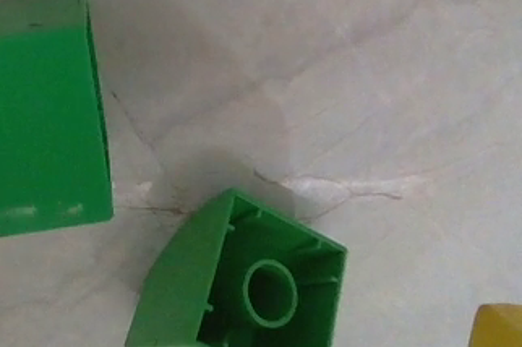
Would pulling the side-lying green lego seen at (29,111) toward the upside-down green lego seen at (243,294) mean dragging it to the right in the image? Yes.
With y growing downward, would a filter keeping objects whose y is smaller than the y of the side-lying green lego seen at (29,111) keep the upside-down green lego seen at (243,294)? No.
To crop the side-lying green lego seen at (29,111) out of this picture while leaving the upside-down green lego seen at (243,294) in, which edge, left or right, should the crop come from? Left.
